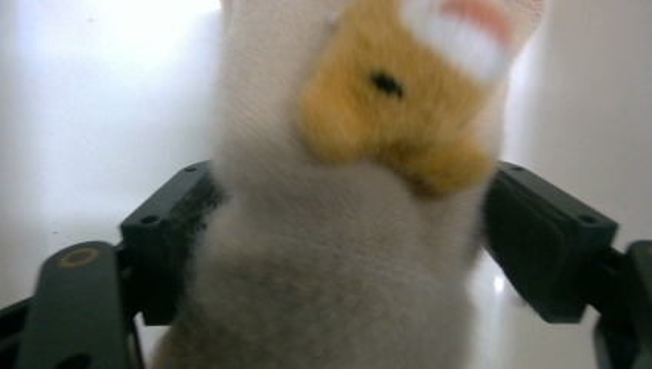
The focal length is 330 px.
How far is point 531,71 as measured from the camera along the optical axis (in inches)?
5.62

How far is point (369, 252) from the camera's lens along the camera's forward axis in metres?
0.063

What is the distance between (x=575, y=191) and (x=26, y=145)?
21.6 cm

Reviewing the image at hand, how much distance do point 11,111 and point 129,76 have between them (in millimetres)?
35

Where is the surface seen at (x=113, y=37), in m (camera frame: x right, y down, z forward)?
(-0.067, -0.047, 0.105)

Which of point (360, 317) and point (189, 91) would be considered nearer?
point (360, 317)

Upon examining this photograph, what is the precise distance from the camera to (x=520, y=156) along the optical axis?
0.479ft

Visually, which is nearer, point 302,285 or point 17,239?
point 302,285

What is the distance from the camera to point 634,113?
159mm

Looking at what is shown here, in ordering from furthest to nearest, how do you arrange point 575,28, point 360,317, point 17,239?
point 575,28 > point 17,239 > point 360,317

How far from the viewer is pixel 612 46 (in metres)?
0.152

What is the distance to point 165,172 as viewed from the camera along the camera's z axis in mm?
112

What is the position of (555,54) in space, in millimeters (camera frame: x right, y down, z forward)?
(101, -57, 145)

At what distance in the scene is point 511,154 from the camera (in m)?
0.145

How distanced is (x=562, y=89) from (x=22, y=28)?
0.661ft

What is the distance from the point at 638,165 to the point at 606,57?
5.6 centimetres

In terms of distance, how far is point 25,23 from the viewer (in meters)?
0.099
